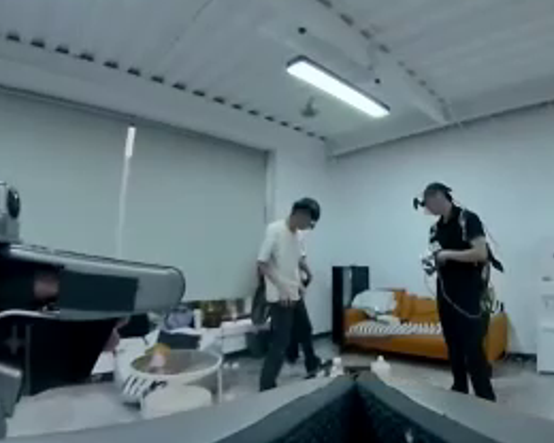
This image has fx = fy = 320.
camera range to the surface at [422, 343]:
2685 mm
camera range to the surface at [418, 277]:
3446 mm
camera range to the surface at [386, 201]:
3871 mm
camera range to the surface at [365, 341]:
3226 mm
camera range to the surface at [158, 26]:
2343 mm
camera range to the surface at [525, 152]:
2558 mm
